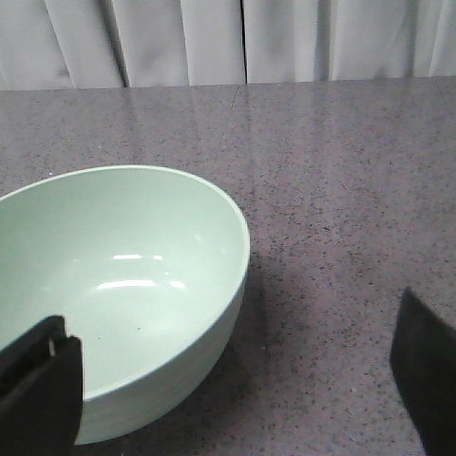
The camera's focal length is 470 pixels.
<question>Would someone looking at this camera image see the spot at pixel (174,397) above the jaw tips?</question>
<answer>no</answer>
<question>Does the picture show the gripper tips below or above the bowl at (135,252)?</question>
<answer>below</answer>
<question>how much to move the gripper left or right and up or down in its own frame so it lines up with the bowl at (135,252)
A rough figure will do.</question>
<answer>left by 75mm / down by 85mm</answer>
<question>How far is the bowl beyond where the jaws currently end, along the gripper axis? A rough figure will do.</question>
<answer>239mm</answer>
